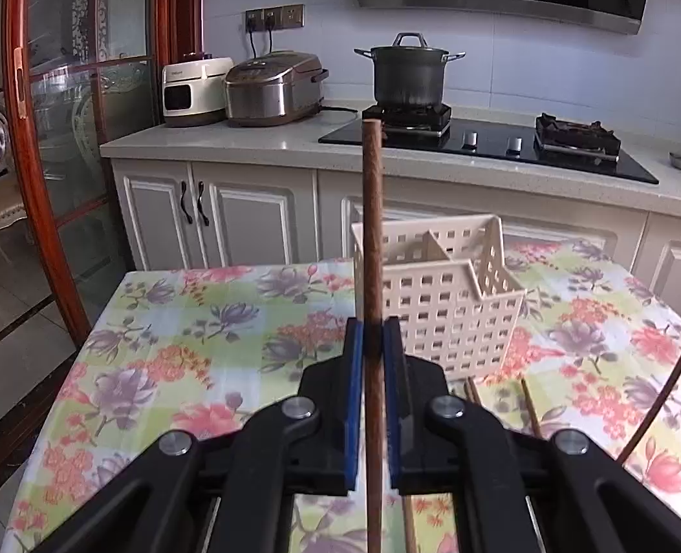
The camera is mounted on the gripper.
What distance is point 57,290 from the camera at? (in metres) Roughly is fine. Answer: ~1.14 m
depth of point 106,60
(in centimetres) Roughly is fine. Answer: ~113 cm
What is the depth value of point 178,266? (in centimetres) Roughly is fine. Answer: ~123 cm
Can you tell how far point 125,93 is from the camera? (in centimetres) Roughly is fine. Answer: ~128 cm
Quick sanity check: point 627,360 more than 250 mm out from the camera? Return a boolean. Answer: true
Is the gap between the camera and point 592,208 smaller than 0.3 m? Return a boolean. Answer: false
